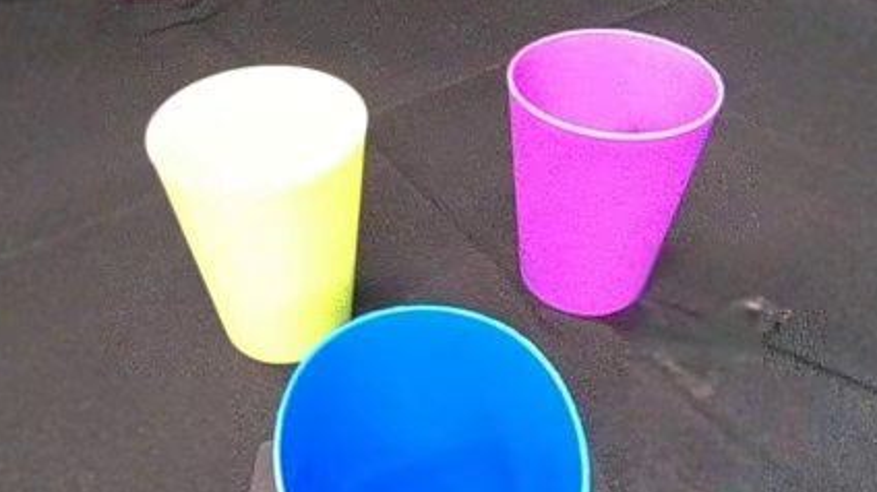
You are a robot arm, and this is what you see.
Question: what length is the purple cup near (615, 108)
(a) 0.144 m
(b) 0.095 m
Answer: (b)

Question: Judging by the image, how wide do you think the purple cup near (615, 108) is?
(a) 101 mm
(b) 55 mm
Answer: (b)

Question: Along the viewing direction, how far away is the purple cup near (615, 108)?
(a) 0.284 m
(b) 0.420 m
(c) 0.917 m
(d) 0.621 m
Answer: (a)

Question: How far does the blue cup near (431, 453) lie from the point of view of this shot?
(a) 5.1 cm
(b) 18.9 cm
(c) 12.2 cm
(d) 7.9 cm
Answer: (b)

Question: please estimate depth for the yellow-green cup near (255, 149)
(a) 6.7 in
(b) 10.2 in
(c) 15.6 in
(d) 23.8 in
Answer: (b)

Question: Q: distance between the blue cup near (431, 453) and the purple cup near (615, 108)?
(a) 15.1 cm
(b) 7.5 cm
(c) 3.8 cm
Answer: (a)

